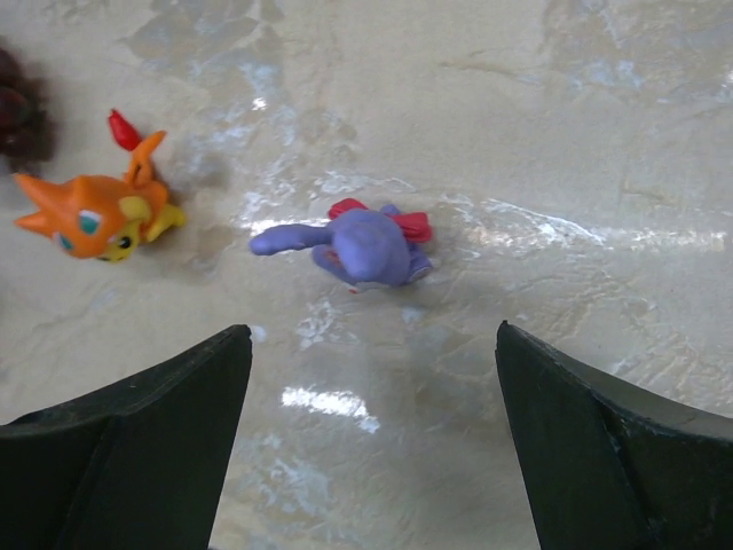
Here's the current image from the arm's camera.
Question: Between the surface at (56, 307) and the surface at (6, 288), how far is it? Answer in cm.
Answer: Roughly 4.4 cm.

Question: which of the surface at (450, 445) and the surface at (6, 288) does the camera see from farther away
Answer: The surface at (6, 288), it's more distant.

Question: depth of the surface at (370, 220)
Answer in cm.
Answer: 14.4 cm from the camera.

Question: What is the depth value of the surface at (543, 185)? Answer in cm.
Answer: Its depth is about 18.7 cm.

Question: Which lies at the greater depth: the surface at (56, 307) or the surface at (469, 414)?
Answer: The surface at (56, 307) is more distant.

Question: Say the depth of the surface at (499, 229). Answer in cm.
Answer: It's about 19.1 cm away.

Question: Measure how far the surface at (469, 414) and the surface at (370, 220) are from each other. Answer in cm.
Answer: 9.7 cm or so.

